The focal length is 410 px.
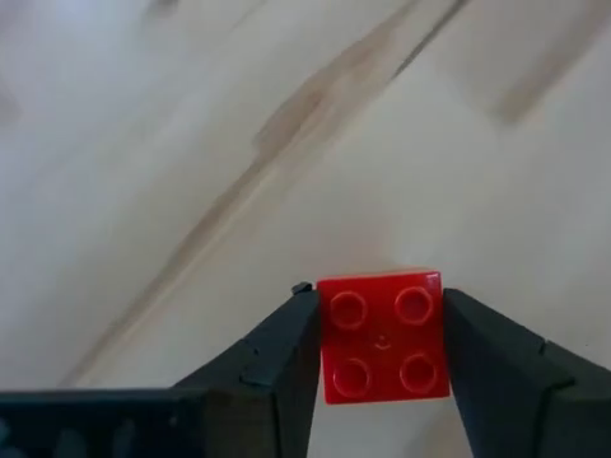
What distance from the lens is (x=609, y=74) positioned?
13.0cm

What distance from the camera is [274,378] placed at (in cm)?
6.1

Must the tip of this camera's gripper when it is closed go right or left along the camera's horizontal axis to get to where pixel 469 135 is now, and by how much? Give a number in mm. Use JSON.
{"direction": "right", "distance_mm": 34}

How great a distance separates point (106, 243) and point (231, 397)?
0.119 meters

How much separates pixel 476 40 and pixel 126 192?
5.13 inches

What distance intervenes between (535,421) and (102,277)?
0.134 m

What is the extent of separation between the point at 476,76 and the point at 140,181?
4.71 inches

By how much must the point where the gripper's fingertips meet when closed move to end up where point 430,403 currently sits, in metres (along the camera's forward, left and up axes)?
(0.021, -0.020, -0.036)

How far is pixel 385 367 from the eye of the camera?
0.094 m

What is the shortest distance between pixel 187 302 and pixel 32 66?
0.100m

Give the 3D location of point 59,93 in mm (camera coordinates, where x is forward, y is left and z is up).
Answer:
(152, 85, 47)

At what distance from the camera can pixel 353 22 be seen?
0.465 ft

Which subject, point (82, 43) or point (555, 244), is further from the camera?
point (82, 43)

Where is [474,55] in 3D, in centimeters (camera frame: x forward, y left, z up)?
(13.6, -5.8, 5.9)

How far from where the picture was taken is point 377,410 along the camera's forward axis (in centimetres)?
13.1

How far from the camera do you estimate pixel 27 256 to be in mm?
148

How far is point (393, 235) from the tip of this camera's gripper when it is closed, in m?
0.033

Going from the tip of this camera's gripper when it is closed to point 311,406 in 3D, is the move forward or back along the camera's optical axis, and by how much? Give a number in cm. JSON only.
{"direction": "back", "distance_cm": 2.2}

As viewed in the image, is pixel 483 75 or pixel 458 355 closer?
pixel 458 355

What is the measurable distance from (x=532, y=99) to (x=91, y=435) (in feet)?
0.486

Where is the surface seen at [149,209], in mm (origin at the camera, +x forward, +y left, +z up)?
(145, 52, 7)

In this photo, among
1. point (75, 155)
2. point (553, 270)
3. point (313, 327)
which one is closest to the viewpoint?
point (313, 327)

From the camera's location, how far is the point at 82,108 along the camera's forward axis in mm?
150

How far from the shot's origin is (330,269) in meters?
0.136

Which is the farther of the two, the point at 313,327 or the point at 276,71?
the point at 276,71

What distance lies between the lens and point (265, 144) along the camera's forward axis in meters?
0.142

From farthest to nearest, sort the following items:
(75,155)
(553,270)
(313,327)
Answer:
(75,155) > (553,270) > (313,327)
